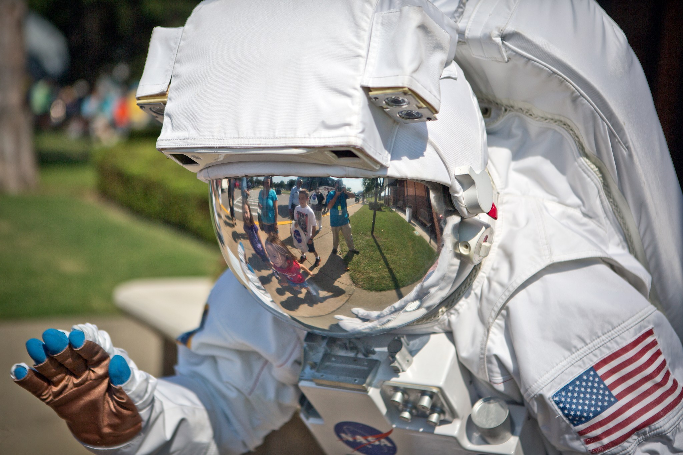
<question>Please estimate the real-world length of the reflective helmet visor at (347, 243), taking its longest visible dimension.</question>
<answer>0.277 metres</answer>
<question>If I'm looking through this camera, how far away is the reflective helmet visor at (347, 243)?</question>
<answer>0.977 metres</answer>
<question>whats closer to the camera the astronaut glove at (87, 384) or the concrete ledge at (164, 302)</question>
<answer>The astronaut glove</answer>
